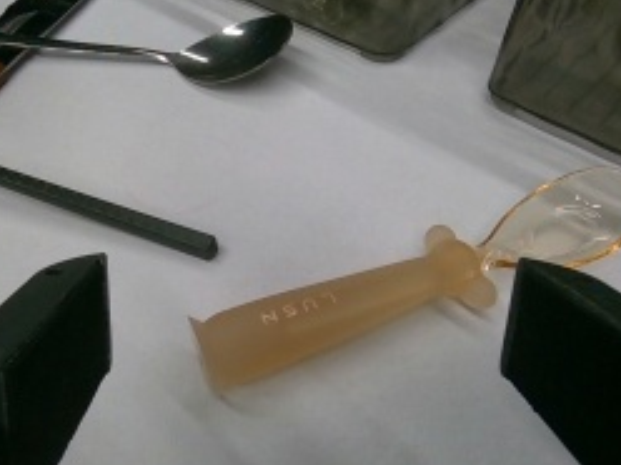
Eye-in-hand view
Query: Guess how far the point at <196, 3> is from the lens. Report lengths in centimeters.
Result: 25.4
Query: Order the point at <261, 93> and the translucent orange spoon @ <384, 303> by distance to the camera: which is closest?
Result: translucent orange spoon @ <384, 303>
Query: Identify whichever of the point at <321, 131> and the point at <356, 456> lies farther from the camera.
Result: point at <321, 131>
